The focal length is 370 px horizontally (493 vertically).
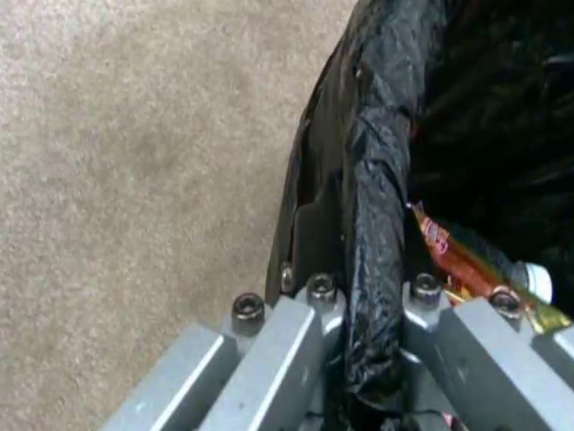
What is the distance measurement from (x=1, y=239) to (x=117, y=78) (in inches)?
5.15

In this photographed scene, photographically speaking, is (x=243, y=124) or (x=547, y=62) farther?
(x=243, y=124)

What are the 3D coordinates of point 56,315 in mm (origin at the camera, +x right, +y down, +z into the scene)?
(-177, 57, 300)

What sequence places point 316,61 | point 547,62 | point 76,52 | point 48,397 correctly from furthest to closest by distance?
point 316,61 > point 76,52 > point 48,397 > point 547,62

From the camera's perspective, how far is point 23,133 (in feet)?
1.034

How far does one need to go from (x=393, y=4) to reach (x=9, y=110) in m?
0.331

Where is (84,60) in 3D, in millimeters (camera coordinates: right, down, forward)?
(-177, -102, 334)

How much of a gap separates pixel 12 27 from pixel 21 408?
232mm

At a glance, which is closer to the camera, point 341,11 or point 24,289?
point 24,289

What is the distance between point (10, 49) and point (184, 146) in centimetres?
15.2

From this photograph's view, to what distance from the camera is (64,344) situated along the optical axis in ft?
0.977

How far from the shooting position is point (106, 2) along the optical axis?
346mm

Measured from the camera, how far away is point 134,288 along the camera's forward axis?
0.314m

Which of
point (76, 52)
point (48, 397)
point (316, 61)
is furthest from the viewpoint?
point (316, 61)

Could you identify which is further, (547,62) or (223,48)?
(223,48)

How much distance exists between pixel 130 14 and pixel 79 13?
0.139ft

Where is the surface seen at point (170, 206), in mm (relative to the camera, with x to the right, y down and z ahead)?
(-100, -6, 330)

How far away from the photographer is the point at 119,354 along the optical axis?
0.999 ft

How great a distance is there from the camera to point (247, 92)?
36.1 centimetres

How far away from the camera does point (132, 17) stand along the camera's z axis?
349 millimetres

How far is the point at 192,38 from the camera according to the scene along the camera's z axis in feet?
1.176

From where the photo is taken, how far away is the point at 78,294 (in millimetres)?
305

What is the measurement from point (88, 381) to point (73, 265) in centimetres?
6.9
